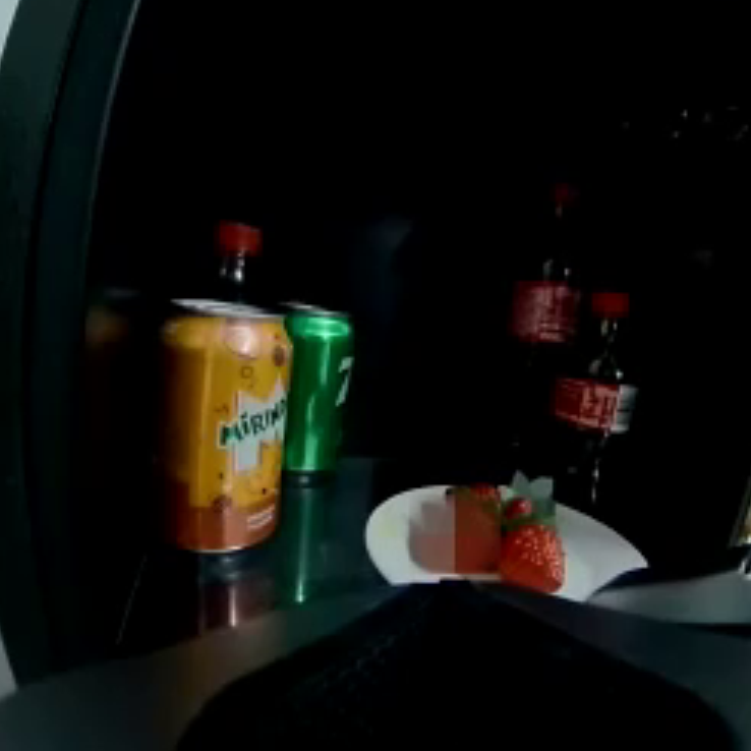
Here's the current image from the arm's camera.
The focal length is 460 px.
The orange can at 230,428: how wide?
I'd say 5.3 centimetres.
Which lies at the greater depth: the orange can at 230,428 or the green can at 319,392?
It's the green can.
